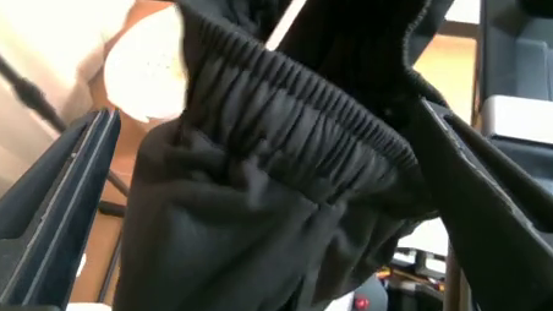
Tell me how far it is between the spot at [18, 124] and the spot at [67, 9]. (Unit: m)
Straight-line distance, the spot at [18, 124] to the spot at [67, 9]: 0.43 meters.
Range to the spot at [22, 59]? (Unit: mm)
In this image, the depth of the spot at [22, 59] is roughly 1094 millimeters.
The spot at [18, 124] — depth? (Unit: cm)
The depth of the spot at [18, 124] is 114 centimeters.
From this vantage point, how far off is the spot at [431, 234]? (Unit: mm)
The spot at [431, 234] is at a depth of 1038 millimeters.
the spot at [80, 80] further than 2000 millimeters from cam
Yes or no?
no
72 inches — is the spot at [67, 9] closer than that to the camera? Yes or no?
yes
